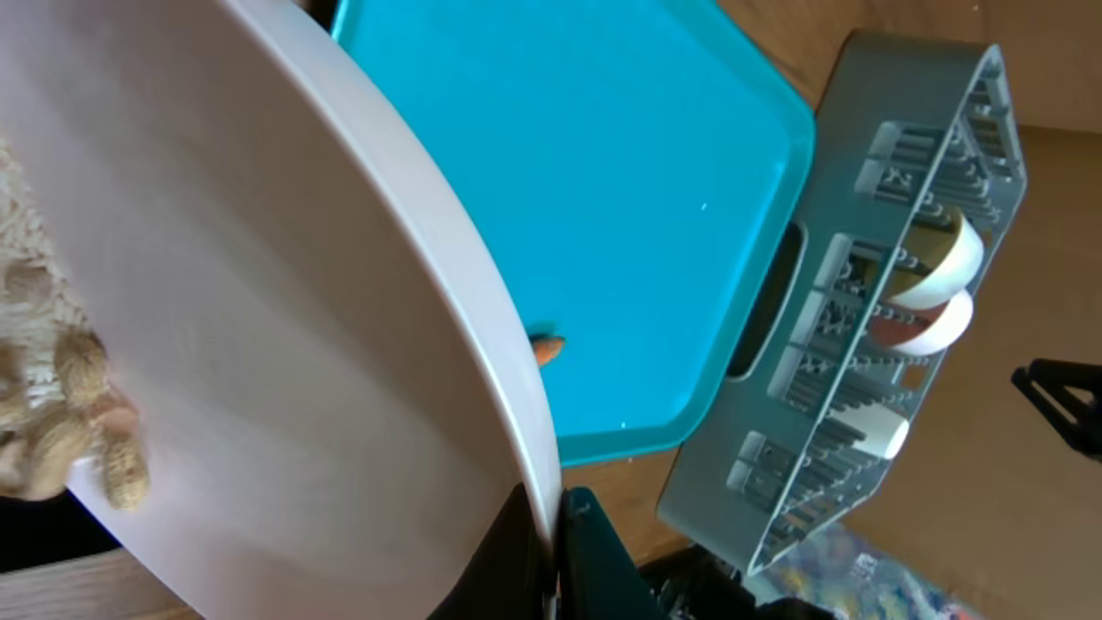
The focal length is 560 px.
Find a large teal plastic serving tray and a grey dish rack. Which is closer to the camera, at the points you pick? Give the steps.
Large teal plastic serving tray: at (613, 128), depth ≈ 31.6 cm
Grey dish rack: at (920, 148), depth ≈ 43.7 cm
Comparison: 31.6 < 43.7
Closer: large teal plastic serving tray
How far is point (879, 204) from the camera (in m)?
0.454
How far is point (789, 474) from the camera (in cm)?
49.0
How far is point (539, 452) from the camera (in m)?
0.075
